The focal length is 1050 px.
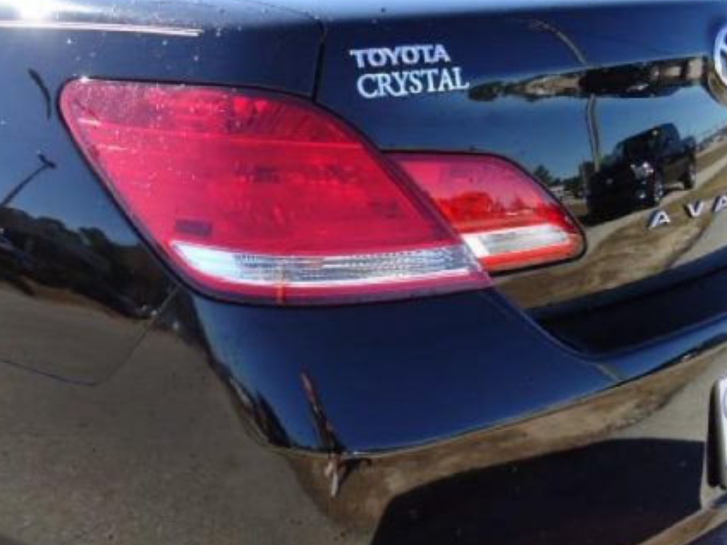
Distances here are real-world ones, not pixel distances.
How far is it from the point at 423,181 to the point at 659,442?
0.55 meters

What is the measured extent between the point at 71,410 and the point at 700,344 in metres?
0.96

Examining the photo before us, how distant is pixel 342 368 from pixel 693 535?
78 cm

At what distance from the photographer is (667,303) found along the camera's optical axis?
1.72 meters

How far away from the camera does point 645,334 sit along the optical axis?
64.0 inches

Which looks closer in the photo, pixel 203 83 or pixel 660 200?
pixel 203 83

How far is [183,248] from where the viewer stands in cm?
135

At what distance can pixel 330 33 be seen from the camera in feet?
4.61

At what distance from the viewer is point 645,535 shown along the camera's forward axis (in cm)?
162

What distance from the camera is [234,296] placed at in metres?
1.33

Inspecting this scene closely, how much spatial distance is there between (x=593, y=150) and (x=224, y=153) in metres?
0.57

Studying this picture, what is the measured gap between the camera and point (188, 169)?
1369 mm

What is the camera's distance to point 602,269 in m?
1.62

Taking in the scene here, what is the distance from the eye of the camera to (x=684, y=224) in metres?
1.78

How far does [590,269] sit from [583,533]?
0.39 m

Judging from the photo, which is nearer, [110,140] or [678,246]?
[110,140]

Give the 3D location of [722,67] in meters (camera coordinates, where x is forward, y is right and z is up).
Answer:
(1.84, 0.60, 0.34)

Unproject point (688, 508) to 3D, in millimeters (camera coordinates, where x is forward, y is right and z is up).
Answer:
(1700, 512, -373)

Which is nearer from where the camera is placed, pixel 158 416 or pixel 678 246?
pixel 158 416

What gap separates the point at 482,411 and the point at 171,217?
48 cm

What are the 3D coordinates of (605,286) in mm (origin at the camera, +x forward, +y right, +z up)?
(1626, 365, -21)
